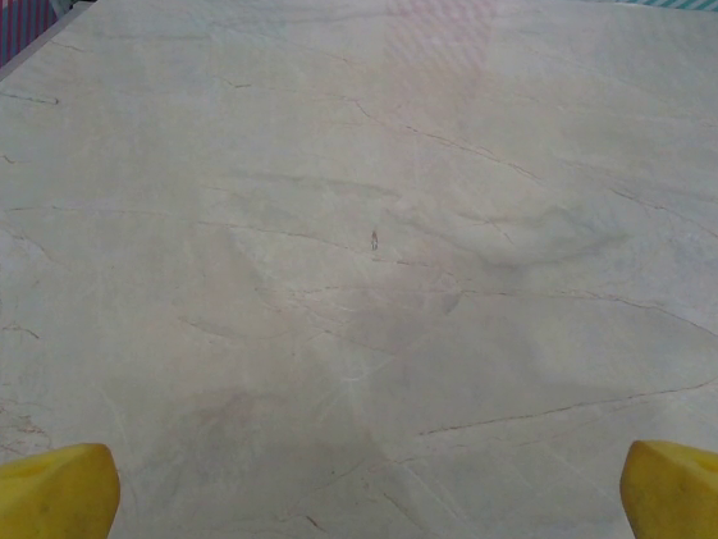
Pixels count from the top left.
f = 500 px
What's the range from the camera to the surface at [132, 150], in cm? 25
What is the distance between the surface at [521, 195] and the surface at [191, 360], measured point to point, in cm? 16
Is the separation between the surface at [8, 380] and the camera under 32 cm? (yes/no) yes
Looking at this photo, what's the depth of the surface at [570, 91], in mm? 283
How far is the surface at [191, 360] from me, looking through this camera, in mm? 170
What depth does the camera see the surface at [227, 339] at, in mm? 176
